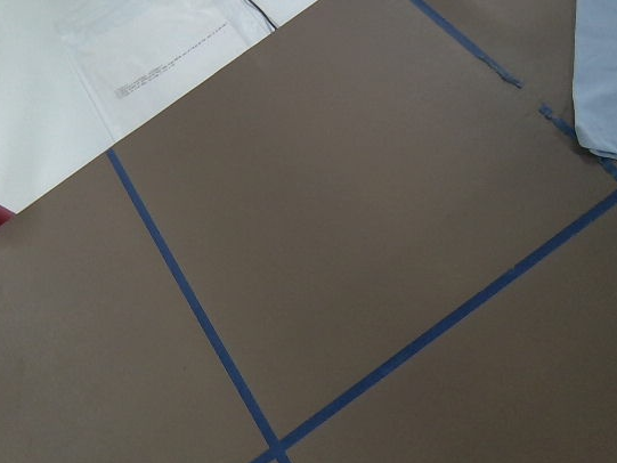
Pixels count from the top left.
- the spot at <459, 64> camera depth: 58.5 cm
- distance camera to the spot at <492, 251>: 50.4 cm
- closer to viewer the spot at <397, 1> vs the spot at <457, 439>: the spot at <457, 439>
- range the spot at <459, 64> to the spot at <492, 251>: 21.8 cm
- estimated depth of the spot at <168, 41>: 83.2 cm
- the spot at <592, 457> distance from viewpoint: 42.9 cm
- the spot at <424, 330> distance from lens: 49.2 cm
